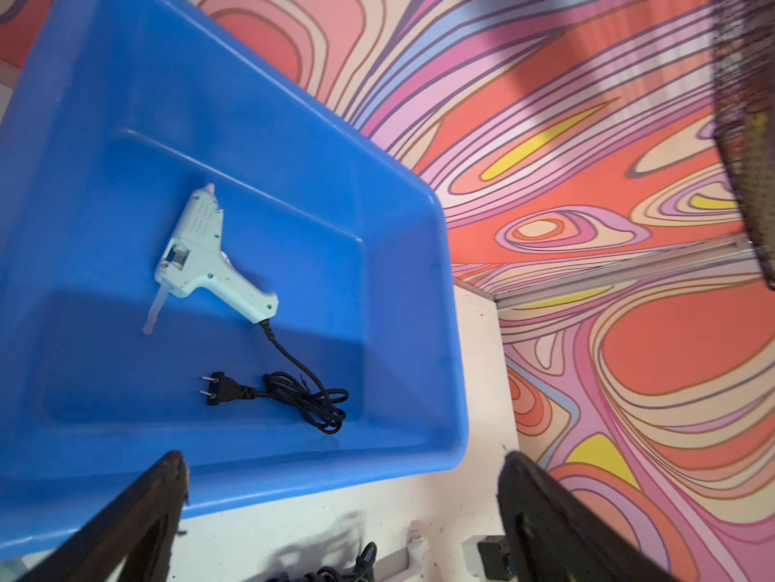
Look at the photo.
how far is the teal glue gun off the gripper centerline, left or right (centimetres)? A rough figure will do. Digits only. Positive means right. -13
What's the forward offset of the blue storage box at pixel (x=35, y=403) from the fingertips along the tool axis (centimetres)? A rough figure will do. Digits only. 10
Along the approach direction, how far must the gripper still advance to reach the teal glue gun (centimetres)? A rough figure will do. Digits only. 21
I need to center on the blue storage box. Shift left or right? left
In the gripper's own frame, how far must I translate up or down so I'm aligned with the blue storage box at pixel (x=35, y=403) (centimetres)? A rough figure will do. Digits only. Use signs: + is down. 8
